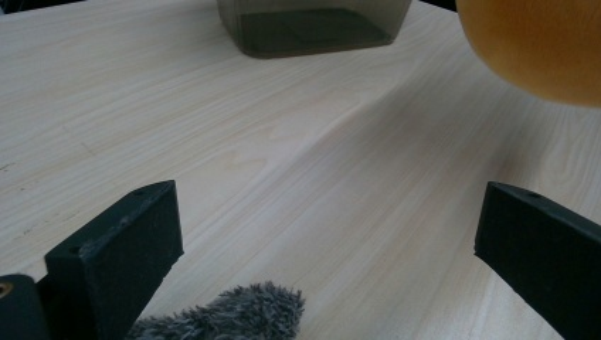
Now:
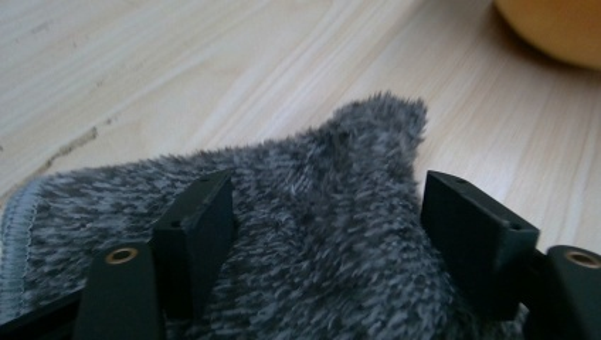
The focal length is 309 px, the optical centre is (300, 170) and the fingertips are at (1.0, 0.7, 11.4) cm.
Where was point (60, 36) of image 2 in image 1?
[13, 179]
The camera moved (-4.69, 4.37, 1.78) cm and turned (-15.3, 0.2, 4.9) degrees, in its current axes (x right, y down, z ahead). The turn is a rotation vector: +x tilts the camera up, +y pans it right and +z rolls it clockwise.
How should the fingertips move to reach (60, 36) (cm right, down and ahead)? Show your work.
Match in image 1: (13, 179)
Lens distortion: small
Without the rotation = (13, 179) rotated by (15.3, -0.2, -4.9) degrees = (4, 121)
Parallax in y = 121 - 36 = 85 px
Pixels from centre = 121 - 170 = -49 px
Depth = (focal length × move down - pixels from centre × move ahead) / parallax = (309 × 4.37 - (-49) × 1.78) / 85 = (1350.33 - (-87.22)) / 85 = 1437.55 / 85 = 16.9 cm
Right of the camera ≈ -13.3 cm
Down from the camera ≈ -7.4 cm
Offset = (right, down, depth) - fingertips = (-13.3, -7.4, 16.9) - (1.0, 0.7, 11.4) = (-14.3, -8.1, 5.5) cm
Would closing now pinch that exact spot? no
